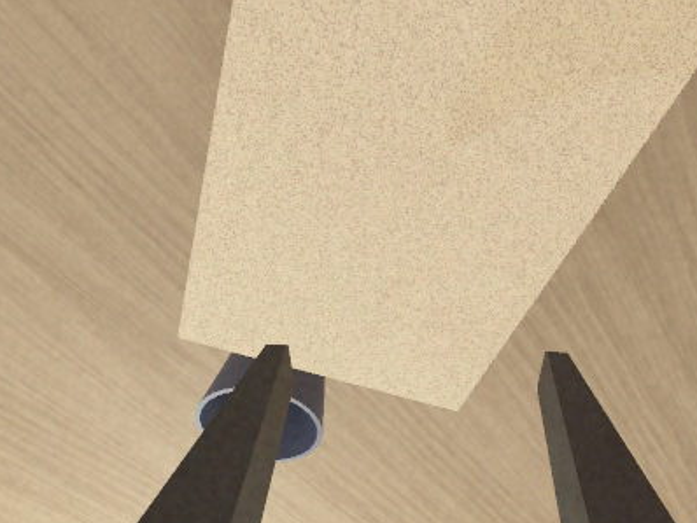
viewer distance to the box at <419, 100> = 192mm.
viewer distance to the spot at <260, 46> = 190mm.
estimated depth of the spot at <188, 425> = 506mm.
